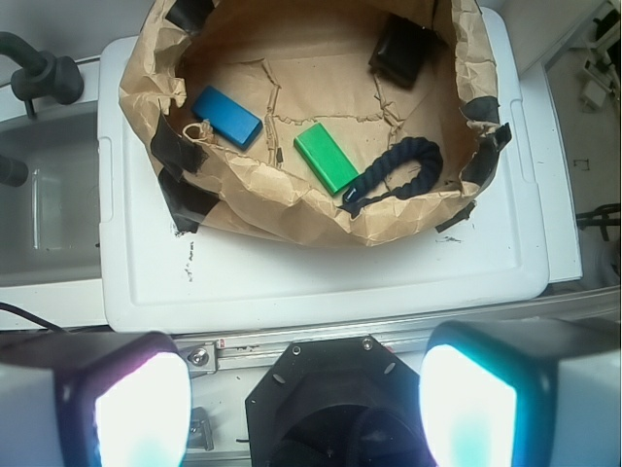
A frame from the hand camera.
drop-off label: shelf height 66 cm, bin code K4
Query: The paper basin @ (293, 208) is how far from the green block @ (328, 159) in centimeters?
Result: 11.1 cm
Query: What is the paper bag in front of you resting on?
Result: It is resting on a white plastic surface that looks like a lid or board, next to a grey sink.
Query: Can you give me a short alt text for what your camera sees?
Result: A robot gripper's view of an open brown paper bag holding coloured blocks and a loop of dark rope.
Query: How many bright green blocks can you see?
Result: There is one bright green block.
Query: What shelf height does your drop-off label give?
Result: The label gives a shelf height of 66 cm.
Query: How far is the green block @ (328, 159) from where the picture was taken in centimeters?
Result: 29.3 cm
